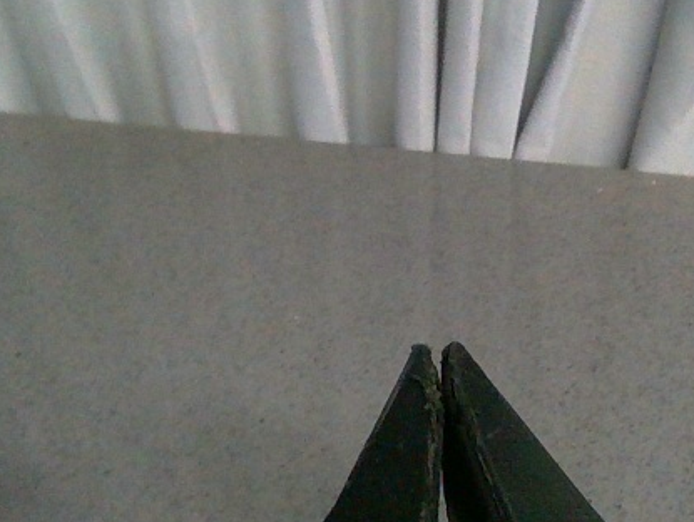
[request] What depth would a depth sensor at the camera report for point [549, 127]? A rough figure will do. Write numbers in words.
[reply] twenty-three inches
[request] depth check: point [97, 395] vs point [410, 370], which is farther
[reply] point [97, 395]
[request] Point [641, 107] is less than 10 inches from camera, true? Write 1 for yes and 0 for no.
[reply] 0
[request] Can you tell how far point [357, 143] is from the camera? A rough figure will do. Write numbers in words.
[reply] twenty-seven inches
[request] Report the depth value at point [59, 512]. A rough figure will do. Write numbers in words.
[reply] fourteen inches
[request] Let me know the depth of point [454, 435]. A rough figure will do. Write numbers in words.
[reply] three inches
